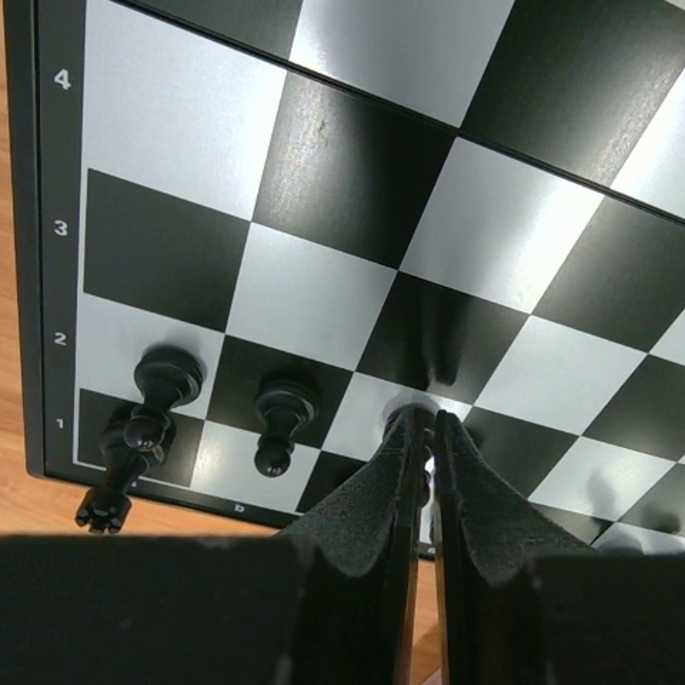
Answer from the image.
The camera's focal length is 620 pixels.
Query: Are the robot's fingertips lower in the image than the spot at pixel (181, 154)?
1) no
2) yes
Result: 2) yes
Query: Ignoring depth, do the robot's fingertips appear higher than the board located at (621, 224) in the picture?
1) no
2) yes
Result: 1) no
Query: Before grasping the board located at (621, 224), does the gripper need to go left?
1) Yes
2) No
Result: 2) No
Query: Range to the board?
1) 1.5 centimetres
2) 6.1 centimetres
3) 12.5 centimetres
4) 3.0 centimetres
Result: 3) 12.5 centimetres
